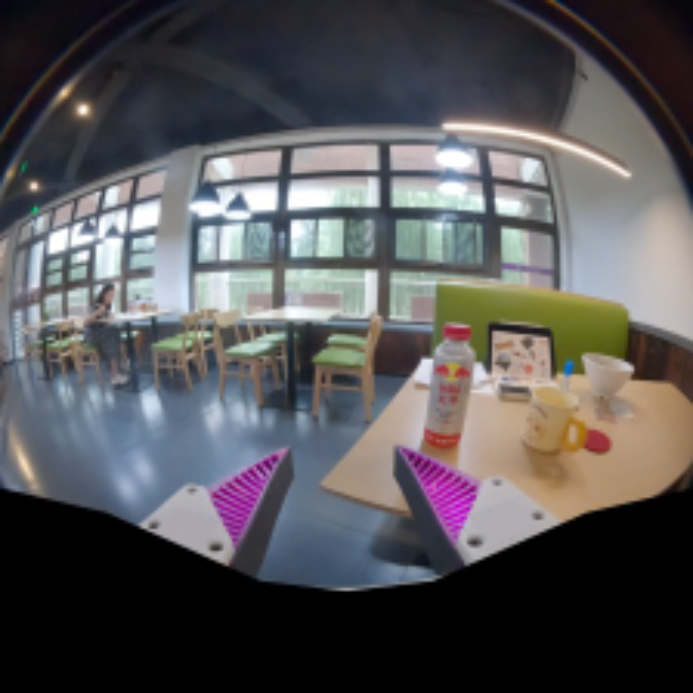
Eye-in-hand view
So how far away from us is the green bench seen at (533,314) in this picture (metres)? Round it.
About 1.15 m.
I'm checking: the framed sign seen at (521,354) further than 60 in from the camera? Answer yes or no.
No.
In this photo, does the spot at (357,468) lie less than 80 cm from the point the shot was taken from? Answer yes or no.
Yes.
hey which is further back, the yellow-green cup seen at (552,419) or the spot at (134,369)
The spot at (134,369).
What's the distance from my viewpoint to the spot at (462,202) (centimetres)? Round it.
About 277 cm.
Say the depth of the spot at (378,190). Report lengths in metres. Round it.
About 2.93 m.
